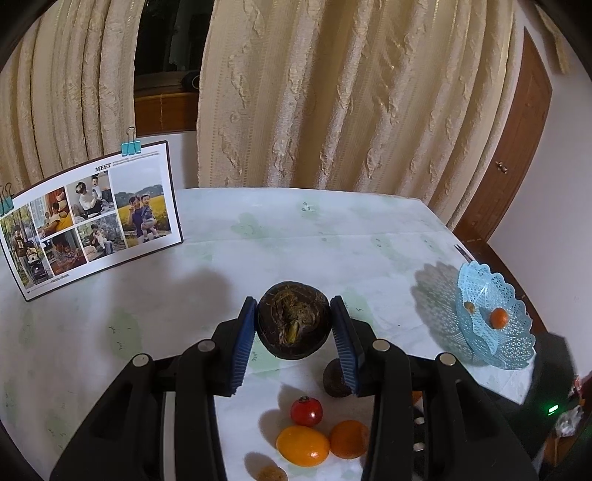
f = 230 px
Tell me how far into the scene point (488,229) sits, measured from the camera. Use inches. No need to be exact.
66 in.
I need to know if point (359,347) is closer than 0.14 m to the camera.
Yes.
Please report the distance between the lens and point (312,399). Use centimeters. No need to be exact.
17 cm.
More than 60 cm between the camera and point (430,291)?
No.
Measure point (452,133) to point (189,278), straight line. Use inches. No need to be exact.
37 in.
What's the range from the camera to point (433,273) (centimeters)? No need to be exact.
35 cm.
